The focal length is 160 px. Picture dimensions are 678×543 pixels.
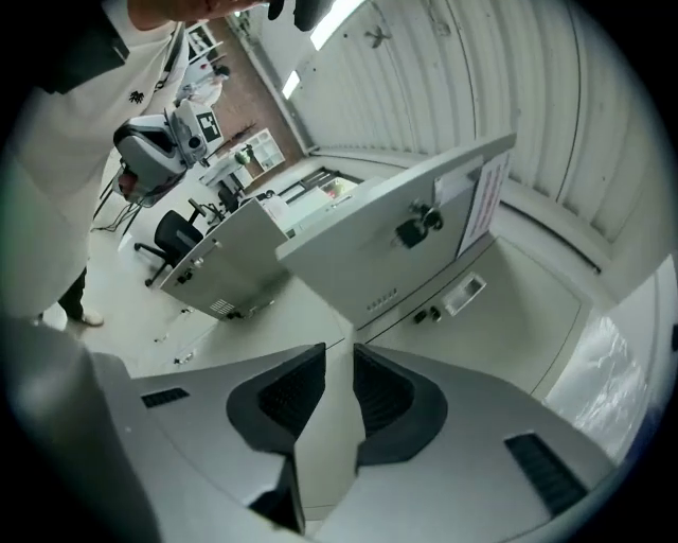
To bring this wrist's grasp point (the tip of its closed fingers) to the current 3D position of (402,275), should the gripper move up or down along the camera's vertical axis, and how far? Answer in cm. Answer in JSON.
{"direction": "up", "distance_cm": 4.2}

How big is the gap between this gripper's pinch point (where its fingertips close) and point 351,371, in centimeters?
19.8

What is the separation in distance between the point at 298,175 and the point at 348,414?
429.5 centimetres

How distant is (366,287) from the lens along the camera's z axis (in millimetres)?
226

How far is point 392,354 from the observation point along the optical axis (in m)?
0.087

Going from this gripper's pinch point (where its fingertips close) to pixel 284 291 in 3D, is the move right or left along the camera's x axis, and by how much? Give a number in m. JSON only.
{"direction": "left", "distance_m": 0.149}

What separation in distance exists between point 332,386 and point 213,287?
1.351 ft

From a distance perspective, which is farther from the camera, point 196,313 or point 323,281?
point 196,313

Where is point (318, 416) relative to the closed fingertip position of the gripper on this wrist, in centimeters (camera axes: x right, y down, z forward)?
(-2.9, 20.2, 11.1)

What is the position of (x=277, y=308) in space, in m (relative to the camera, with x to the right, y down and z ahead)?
(-0.167, 0.108, 0.411)

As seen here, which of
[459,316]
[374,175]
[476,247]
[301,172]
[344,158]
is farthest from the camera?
[301,172]

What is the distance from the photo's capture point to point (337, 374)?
258mm

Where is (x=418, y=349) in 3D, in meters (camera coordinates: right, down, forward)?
(0.134, 0.137, 0.238)

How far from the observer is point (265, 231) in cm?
39.7

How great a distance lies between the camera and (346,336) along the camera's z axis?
29.9 cm

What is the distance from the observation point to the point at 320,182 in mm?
3166

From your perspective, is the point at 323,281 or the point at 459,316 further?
the point at 459,316

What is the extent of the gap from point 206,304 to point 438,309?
61.9cm

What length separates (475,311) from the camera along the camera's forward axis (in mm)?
235

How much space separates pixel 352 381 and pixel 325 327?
0.121 m

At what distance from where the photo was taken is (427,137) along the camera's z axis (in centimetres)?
125.5

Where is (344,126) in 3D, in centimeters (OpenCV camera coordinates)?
(10.8, -270.6, 250.2)

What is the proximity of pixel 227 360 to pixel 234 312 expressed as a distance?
15.8 cm

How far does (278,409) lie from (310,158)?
16.733ft

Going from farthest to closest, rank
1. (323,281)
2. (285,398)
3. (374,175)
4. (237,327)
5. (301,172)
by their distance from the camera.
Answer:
(301,172) → (374,175) → (237,327) → (323,281) → (285,398)

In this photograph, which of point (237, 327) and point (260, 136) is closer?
point (237, 327)

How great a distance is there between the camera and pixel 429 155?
139.3 centimetres
